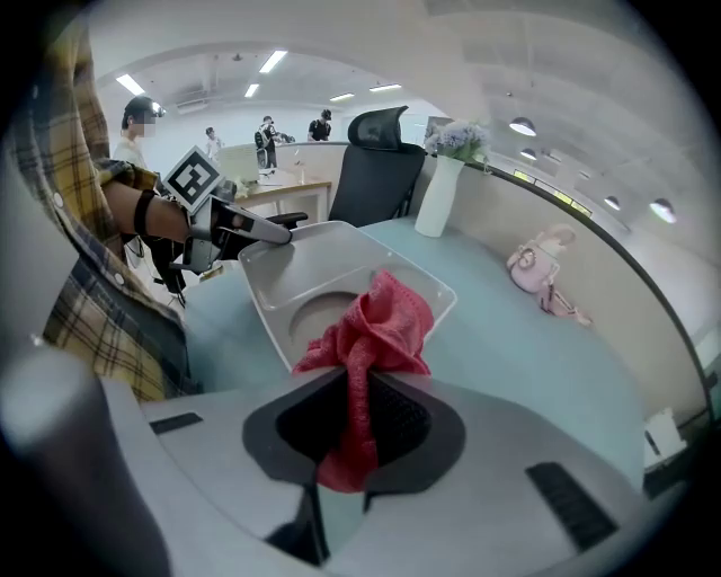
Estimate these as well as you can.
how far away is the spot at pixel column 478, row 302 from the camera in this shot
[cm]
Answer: The spot at pixel column 478, row 302 sits about 31.2 centimetres away.
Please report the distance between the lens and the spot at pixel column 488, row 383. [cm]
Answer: 19.4 centimetres from the camera.
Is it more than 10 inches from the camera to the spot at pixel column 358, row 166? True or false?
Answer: True
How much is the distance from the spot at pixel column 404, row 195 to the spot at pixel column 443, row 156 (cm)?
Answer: I'd say 17.7 centimetres.
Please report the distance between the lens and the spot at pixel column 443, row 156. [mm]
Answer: Estimated at 357 millimetres.
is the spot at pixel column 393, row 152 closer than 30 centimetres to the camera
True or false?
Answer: False
